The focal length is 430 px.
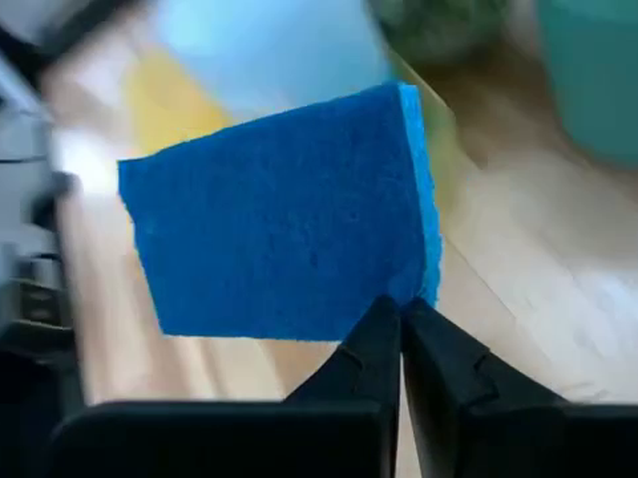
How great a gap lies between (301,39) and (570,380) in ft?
0.626

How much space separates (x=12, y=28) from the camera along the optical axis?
609 millimetres

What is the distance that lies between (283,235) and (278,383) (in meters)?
0.164

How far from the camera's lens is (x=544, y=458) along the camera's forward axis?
37 mm

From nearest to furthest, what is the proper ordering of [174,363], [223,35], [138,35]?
1. [223,35]
2. [174,363]
3. [138,35]

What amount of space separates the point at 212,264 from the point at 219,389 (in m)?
0.167

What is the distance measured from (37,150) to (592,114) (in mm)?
581

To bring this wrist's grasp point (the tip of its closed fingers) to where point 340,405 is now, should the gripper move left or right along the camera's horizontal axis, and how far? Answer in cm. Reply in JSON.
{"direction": "left", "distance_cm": 1.9}

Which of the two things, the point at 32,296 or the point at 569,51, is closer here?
the point at 569,51

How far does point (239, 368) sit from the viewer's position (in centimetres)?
27.9

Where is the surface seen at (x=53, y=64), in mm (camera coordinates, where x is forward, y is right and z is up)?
(630, -361, 240)

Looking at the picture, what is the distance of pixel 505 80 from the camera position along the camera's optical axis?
0.275m

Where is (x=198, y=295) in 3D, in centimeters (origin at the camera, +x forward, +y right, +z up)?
(14.6, -3.9, -1.9)

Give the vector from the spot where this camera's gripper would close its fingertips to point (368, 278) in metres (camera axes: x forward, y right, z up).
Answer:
(0.005, -0.008, 0.009)

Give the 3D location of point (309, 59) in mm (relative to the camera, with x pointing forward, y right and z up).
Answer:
(176, -4, 73)

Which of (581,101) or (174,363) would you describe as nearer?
(581,101)

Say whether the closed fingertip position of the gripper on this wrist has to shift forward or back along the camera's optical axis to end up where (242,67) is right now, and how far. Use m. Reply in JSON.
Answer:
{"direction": "forward", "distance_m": 0.064}

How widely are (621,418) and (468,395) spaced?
28 mm

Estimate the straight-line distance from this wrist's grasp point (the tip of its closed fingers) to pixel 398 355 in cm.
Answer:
3.5

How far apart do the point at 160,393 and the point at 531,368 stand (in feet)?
0.773

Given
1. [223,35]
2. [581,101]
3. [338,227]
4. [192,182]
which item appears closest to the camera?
[338,227]

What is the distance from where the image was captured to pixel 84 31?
2.072ft

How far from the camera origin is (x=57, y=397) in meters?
0.343

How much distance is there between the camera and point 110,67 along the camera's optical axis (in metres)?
0.546

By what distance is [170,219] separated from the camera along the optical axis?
145mm

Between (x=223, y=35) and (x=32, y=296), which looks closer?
(x=223, y=35)

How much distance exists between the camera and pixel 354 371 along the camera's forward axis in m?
0.067
